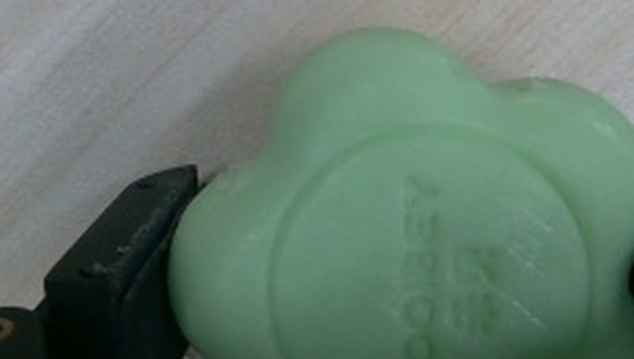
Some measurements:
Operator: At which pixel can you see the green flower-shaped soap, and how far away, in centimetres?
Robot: (418, 275), 6.8 cm
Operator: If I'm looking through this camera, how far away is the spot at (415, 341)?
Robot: 7.0 cm
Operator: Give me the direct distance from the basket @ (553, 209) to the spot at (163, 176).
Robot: I don't see the basket anywhere in the frame.
